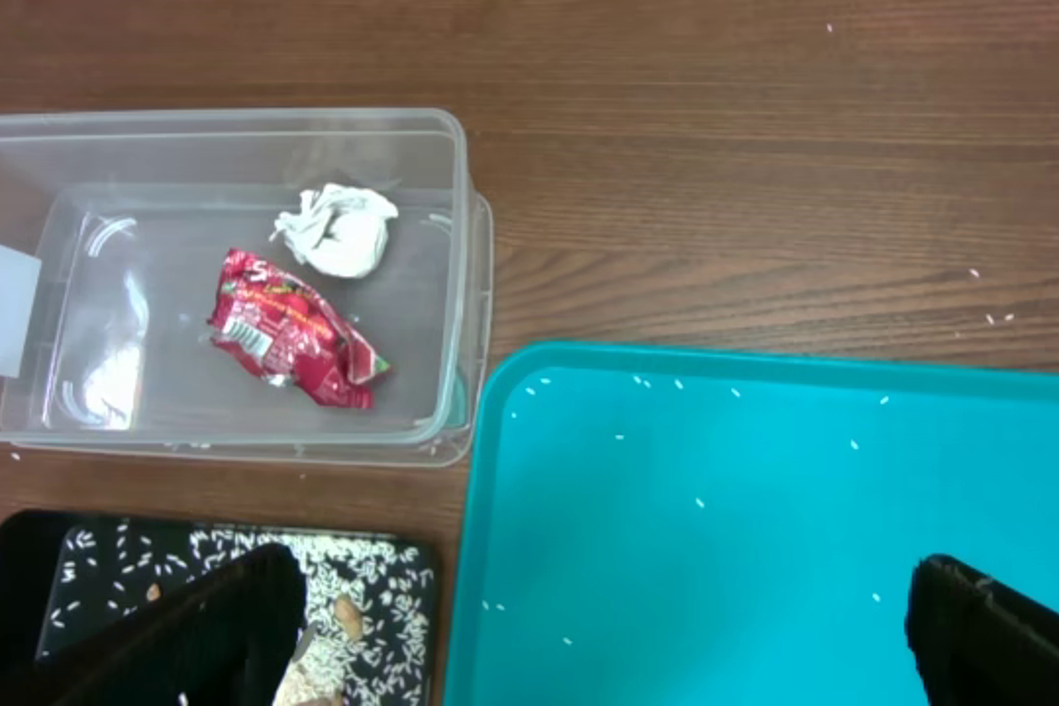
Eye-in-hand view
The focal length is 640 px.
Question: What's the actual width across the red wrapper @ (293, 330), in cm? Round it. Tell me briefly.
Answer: The physical width of the red wrapper @ (293, 330) comes out to 6 cm.

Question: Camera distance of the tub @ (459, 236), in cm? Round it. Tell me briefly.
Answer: Looking through the camera, the tub @ (459, 236) is about 34 cm away.

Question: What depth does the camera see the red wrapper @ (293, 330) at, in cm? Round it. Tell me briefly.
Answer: Seen from the camera, the red wrapper @ (293, 330) lies at a depth of 41 cm.

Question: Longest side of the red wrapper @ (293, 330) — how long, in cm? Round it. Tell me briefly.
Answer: Measured end to end, the red wrapper @ (293, 330) is approximately 11 cm.

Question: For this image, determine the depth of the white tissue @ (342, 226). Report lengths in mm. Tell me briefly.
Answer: The white tissue @ (342, 226) has a depth from the camera of 413 mm.

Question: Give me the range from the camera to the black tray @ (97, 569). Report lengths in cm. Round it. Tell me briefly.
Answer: The black tray @ (97, 569) appears at a camera distance of 40 cm.

